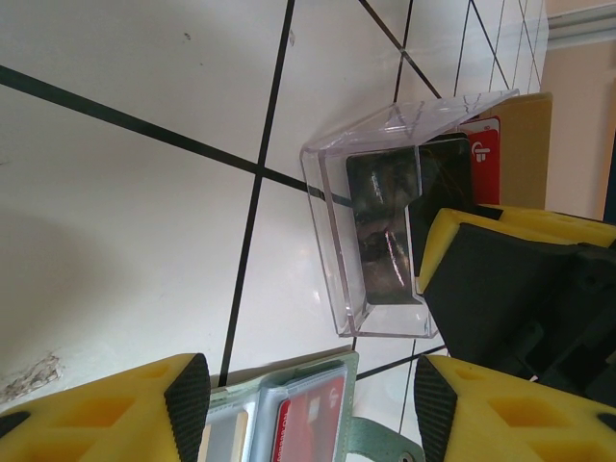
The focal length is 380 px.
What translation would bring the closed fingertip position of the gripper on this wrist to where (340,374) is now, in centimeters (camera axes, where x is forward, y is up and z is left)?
(10.4, -4.0, -1.6)

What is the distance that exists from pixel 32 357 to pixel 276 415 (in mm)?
96

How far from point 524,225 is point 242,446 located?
0.482 feet

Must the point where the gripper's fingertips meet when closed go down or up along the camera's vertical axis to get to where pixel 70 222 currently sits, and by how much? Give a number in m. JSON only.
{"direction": "up", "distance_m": 0.037}

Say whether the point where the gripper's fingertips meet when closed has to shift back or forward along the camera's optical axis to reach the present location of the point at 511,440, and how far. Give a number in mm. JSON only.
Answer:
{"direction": "back", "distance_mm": 38}

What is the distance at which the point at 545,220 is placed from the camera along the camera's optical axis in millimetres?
158

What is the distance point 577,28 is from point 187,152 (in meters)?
0.791

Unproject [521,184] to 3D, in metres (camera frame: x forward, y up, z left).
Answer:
(0.190, 0.025, -0.108)

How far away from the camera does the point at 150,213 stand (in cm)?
11.4

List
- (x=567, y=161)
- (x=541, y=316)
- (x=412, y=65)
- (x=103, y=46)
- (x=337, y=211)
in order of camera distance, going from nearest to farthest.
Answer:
(x=103, y=46) < (x=541, y=316) < (x=337, y=211) < (x=412, y=65) < (x=567, y=161)

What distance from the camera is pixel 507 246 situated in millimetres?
125

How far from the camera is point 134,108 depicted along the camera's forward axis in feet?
0.349

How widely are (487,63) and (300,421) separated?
1.215 ft

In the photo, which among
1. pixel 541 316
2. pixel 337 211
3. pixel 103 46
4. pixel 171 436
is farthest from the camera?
pixel 337 211

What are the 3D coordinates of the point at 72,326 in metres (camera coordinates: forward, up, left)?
(0.100, -0.025, 0.062)

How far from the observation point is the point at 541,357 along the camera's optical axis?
4.83 inches

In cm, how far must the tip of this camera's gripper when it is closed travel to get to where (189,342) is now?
5.6

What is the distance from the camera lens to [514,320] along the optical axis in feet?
0.419

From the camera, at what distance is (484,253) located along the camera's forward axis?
133 mm

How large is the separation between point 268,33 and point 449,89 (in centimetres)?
20.6

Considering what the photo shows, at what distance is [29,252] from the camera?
9.1cm

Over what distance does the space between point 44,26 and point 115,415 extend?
0.288 ft

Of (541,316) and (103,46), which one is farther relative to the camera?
(541,316)

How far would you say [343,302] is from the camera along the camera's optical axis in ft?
0.685

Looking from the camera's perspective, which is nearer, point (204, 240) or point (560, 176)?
point (204, 240)

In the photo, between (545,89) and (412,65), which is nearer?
(412,65)

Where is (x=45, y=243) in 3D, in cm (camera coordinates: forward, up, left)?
(9.3, -0.3, 6.5)
